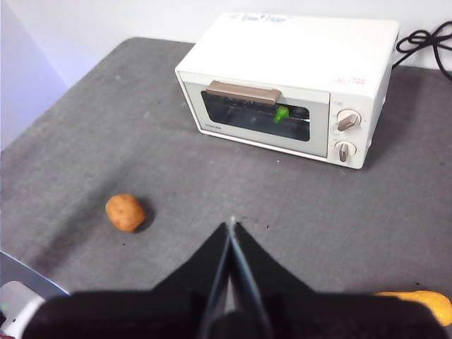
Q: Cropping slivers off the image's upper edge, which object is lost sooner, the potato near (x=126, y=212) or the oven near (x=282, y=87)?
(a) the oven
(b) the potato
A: a
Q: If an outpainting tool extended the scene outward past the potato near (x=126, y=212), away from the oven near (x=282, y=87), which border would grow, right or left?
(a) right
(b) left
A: b
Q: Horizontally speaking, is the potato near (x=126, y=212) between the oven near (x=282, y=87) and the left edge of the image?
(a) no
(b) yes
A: b
